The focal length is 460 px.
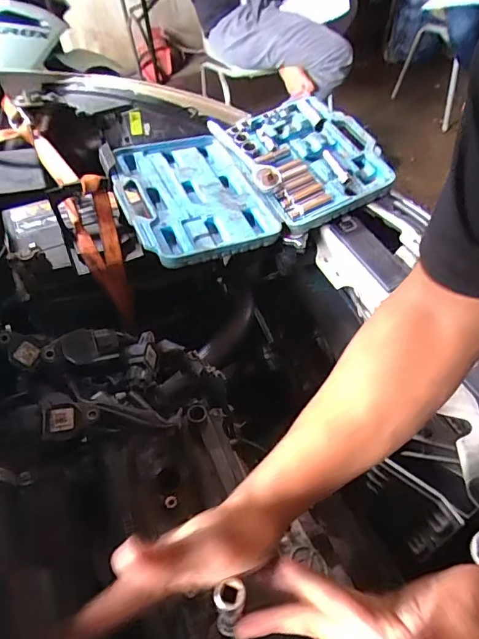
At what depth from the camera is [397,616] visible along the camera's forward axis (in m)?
0.262

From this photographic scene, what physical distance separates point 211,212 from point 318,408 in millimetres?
375

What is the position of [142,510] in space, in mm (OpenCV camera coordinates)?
(-95, 187, 448)

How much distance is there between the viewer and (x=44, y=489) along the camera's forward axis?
1.358ft

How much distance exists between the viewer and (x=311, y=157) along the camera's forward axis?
711 mm

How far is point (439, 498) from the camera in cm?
60.0

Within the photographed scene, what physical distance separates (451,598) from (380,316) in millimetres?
205

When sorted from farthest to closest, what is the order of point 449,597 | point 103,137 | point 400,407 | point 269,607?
point 103,137 > point 400,407 > point 269,607 > point 449,597

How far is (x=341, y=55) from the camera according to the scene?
5.752 feet

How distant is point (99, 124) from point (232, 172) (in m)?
0.399

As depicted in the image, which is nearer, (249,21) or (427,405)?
(427,405)

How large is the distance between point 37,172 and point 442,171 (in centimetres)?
180.2

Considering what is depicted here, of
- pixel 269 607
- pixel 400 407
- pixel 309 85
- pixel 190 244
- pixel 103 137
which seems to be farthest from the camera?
pixel 309 85

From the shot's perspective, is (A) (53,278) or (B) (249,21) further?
(B) (249,21)

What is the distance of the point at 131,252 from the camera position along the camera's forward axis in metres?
0.680

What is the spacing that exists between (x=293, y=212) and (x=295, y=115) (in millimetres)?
222

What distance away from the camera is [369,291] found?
2.031 ft

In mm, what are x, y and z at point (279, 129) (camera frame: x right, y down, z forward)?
(66, -312, 750)

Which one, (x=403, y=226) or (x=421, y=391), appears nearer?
(x=421, y=391)

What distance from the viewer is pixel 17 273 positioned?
614 mm

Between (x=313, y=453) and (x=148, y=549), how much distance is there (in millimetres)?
140

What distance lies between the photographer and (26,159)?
30.76 inches

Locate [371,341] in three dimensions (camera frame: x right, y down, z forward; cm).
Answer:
(10.7, 1.8, 36.8)
